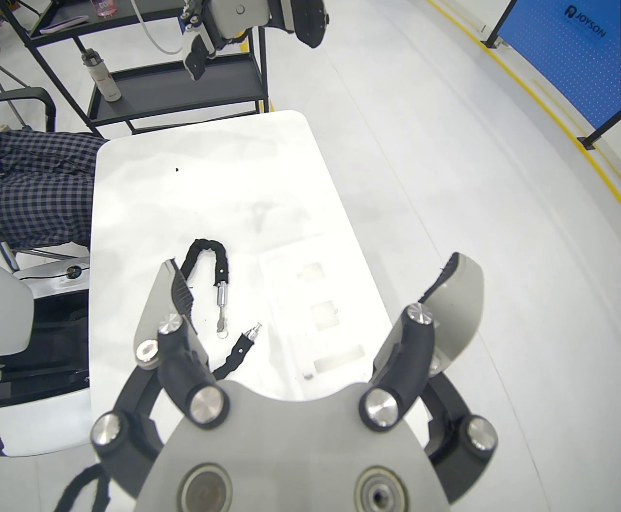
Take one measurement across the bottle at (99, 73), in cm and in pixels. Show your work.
Real size ≈ 20.4 cm
Opposite edges: (86, 49), (115, 101)
Size in pixels = √((115 − 86)² + (101 − 49)²) = 60 px
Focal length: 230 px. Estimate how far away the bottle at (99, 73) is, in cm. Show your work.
Depth = focal length × real size / size in pixels = 230 × 20.4 / 60 = 78.2 cm
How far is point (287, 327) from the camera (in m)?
0.44
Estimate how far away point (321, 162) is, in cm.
63.0
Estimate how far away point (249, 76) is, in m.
1.02
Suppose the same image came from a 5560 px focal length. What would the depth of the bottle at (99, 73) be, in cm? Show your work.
Depth = focal length × real size / size in pixels = 5560 × 20.4 / 60 = 1890.4 cm
